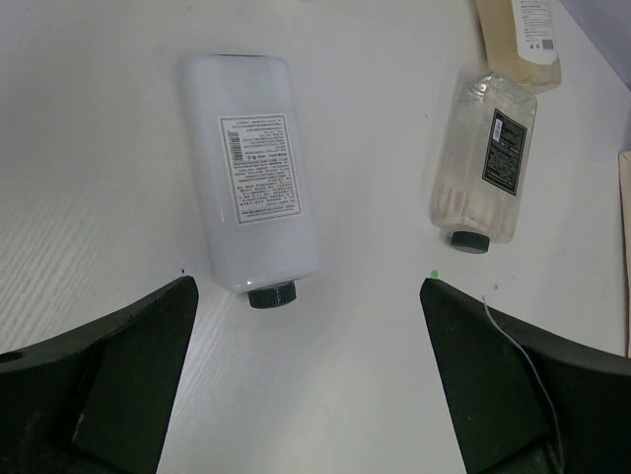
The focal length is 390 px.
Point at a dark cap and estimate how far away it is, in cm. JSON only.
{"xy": [279, 295], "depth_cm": 27.9}
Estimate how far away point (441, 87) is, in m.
0.403
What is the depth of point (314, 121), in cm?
33.7
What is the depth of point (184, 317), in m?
0.137
